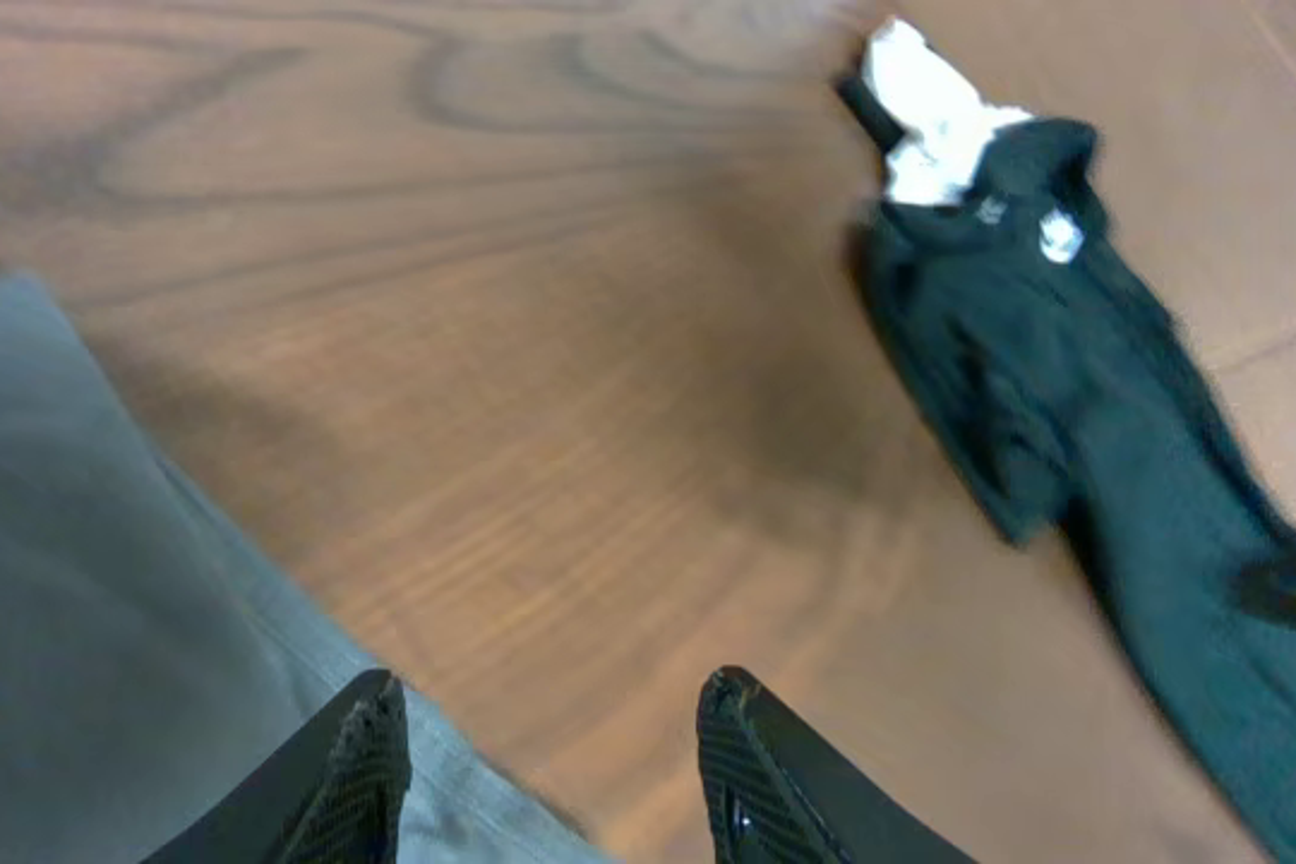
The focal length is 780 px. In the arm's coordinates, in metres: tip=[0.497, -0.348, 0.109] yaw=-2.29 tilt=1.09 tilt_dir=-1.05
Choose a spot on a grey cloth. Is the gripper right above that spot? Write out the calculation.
Grey cloth: at (61, 656)
Spot straight below the gripper: (288, 789)
Error right in the image ≈ -0.052 m
Error up in the image ≈ 0.022 m
Image right, in the arm's axes = (cos(yaw), sin(yaw)) = (cos(-2.29), sin(-2.29)) = (-0.659, -0.752)
Image up, in the arm's axes = (-sin(yaw), cos(yaw)) = (0.752, -0.659)
Move = error right × image right + error up × image up = -0.052 × (-0.659, -0.752) + 0.022 × (0.752, -0.659) = (0.051, 0.025) m
Target = tip + move = (0.497, -0.348) + (0.051, 0.025) = (0.548, -0.323) m
Length of the move = √(0.051² + 0.025²) = 0.057 m
Lined up (within 0.02 m)? 0.057 ≥ 0.02, so no
